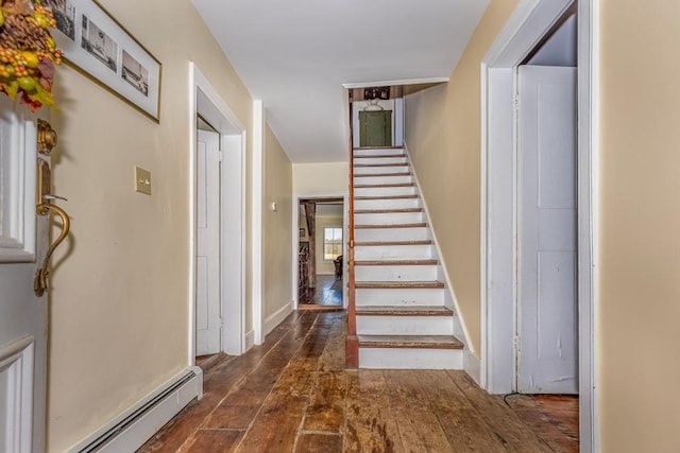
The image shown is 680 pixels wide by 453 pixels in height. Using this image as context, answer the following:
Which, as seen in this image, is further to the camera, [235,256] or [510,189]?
[235,256]

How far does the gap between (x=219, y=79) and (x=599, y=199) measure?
7.58 feet

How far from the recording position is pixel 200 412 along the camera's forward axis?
1916 millimetres

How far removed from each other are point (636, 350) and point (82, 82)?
1.89 meters

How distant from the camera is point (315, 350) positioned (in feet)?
10.3

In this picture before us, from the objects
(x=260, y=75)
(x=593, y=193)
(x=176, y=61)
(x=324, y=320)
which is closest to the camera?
(x=593, y=193)

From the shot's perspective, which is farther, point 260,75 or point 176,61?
point 260,75

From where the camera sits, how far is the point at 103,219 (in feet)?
4.48

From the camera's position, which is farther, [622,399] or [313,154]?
[313,154]

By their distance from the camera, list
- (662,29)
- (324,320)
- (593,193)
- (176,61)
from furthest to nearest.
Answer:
(324,320) → (176,61) → (593,193) → (662,29)

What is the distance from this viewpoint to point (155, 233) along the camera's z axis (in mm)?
1728

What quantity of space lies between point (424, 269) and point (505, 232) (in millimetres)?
1284

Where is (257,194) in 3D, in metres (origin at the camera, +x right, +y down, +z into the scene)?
(-0.77, -0.30, 3.53)

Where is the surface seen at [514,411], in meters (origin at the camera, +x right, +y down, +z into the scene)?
(0.91, 0.97, 1.96)

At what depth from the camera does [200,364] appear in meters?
2.72

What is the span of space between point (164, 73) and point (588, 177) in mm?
1845

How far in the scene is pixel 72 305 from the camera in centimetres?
121

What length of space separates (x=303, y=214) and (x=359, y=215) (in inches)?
232

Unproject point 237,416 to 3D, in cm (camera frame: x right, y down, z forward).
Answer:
(-51, 95, 188)

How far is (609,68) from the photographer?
1.17 meters

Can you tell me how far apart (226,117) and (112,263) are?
1.58 metres

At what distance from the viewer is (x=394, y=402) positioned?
206 centimetres

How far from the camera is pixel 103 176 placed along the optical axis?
136cm
